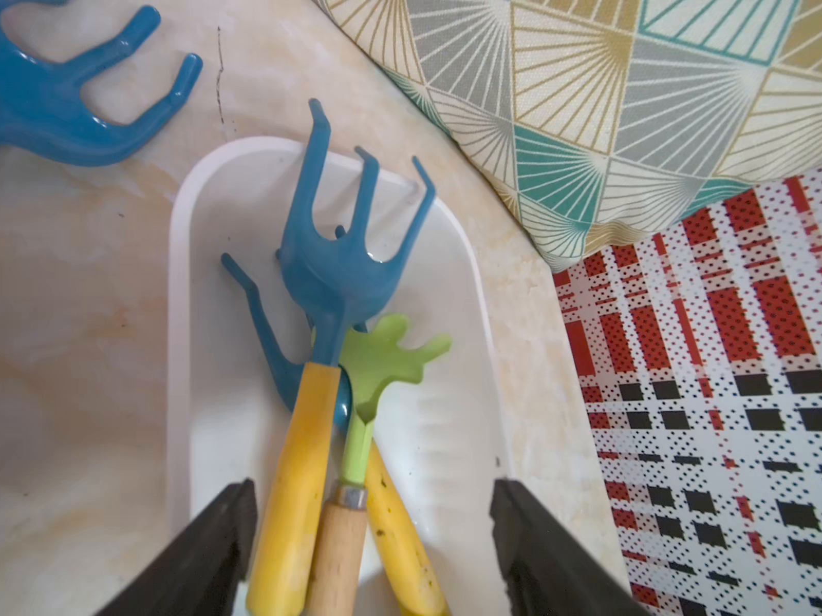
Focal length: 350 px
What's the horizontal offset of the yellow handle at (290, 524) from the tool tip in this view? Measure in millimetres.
For the yellow handle at (290, 524): 35 millimetres left.
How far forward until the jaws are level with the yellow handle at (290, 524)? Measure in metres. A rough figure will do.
0.03 metres from the fingertips.
